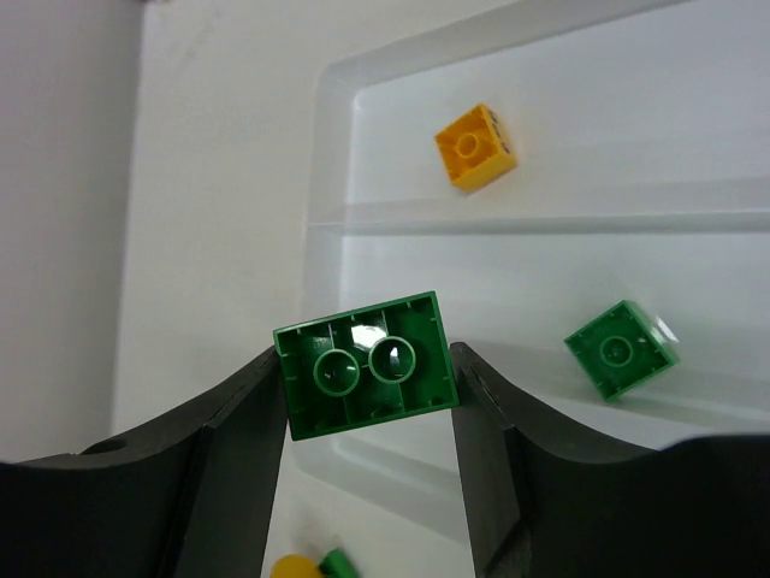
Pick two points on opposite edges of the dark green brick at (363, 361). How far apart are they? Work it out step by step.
True size ≈ 3.2 cm
Endpoints: (352, 310), (377, 423)
Size in the image = √((377 - 352)² + (423 - 310)²) = 116 px
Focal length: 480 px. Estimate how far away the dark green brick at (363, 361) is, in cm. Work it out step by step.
Depth = focal length · true size / size in the image = 480 · 3.2 / 116 = 13.2 cm
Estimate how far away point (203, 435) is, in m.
0.080
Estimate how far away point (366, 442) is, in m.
0.312
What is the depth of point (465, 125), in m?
0.248
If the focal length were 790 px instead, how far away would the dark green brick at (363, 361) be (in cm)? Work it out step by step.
Depth = focal length · true size / size in the image = 790 · 3.2 / 116 = 21.8 cm
